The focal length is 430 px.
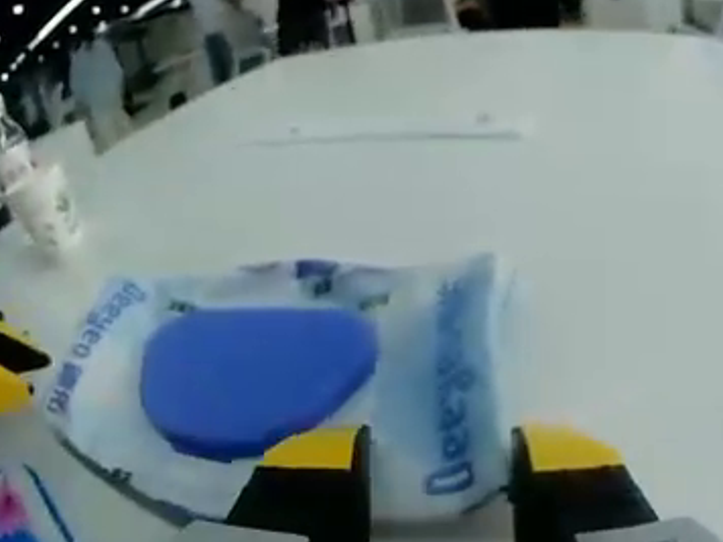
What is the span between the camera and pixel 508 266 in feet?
0.610

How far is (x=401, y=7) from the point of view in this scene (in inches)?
87.72

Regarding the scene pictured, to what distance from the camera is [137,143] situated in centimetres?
66.3

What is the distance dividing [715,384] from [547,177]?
0.550ft

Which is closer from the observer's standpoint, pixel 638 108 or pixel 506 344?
pixel 506 344

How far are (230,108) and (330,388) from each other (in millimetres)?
632

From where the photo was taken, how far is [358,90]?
52.7cm

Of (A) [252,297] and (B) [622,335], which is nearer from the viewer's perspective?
(B) [622,335]

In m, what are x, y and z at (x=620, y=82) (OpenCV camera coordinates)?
(0.272, -0.203, 0.369)

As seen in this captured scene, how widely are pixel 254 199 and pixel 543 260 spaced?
0.216 meters

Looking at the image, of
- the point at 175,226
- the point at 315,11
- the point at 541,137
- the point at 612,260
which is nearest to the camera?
the point at 612,260

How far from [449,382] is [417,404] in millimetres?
12

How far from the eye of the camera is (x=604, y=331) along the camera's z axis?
0.465 ft

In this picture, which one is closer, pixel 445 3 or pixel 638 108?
pixel 638 108

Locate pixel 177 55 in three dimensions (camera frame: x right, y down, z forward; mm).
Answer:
(-2415, -2595, 4580)

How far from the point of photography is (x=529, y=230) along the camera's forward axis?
20.3cm

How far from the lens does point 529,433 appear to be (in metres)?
0.095

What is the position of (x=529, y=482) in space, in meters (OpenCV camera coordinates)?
(0.033, 0.045, 0.078)

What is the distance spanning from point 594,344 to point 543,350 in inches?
0.76

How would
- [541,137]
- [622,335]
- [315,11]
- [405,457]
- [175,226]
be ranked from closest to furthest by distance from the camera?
[405,457], [622,335], [541,137], [175,226], [315,11]

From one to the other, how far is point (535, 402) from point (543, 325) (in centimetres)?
3.6

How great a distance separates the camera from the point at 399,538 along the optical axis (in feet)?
0.348

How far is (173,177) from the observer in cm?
42.3
